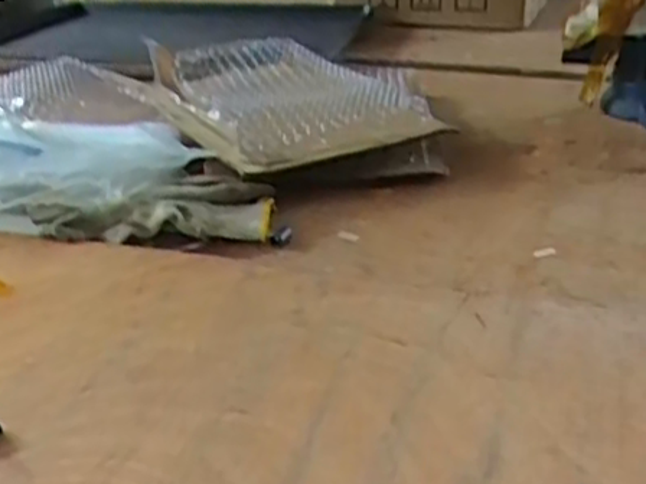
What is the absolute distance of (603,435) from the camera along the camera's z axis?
46.7 centimetres

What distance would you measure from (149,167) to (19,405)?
34.9 centimetres

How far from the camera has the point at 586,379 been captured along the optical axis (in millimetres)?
517

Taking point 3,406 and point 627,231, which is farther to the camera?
point 627,231

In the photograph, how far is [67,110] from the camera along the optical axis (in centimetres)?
102.3

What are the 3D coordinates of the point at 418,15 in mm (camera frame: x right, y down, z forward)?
(193, -458, 1761)

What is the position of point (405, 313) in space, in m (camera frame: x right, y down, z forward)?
(0.057, 0.049, 0.599)

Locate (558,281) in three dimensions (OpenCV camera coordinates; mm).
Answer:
(180, 30, 667)

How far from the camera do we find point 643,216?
78.2 centimetres

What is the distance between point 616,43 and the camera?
107.4 cm

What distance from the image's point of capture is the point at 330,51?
1.890 m

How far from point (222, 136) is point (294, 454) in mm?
504

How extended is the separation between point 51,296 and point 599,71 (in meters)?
0.824

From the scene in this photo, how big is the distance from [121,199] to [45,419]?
296 millimetres

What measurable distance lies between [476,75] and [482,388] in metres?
1.022

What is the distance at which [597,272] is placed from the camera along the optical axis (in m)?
0.686

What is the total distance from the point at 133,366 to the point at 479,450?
0.738 ft

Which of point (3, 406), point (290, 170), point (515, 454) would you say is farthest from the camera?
point (290, 170)

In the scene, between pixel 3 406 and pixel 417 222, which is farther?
pixel 417 222

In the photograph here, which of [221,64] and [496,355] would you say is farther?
[221,64]

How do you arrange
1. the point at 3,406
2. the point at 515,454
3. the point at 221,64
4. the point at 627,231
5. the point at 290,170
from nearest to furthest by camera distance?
the point at 515,454 → the point at 3,406 → the point at 627,231 → the point at 290,170 → the point at 221,64

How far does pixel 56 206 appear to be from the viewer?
30.56 inches

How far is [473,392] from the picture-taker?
51.1 cm
